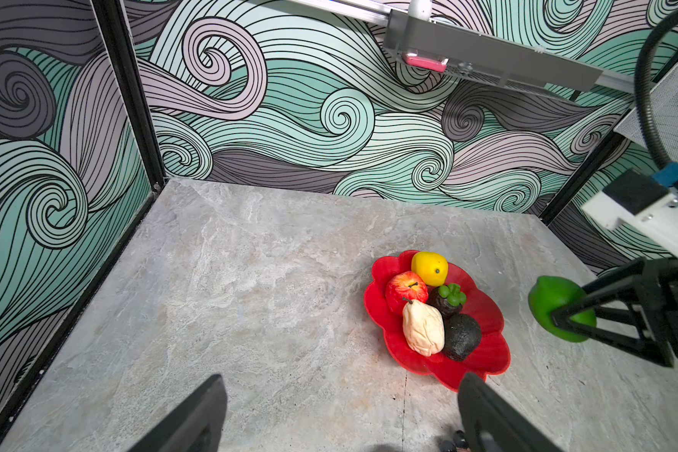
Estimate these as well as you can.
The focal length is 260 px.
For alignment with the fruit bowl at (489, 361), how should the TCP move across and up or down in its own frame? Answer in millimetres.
239 mm to the right, 264 mm down

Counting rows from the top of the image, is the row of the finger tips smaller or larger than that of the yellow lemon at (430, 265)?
larger

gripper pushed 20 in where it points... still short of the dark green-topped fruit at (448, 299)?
no

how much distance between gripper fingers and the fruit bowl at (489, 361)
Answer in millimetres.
about 419 mm

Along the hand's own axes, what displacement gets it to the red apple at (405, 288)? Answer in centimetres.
11.3 cm to the right, 18.6 cm down, 29.6 cm forward

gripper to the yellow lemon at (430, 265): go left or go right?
right

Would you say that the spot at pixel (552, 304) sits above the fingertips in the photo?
yes

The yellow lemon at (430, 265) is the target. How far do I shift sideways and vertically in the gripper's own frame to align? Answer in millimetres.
167 mm to the right, 170 mm down

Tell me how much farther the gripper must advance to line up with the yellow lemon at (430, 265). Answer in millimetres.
about 337 mm

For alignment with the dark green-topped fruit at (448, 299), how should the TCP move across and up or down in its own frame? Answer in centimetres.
19.4 cm to the right, 21.2 cm down

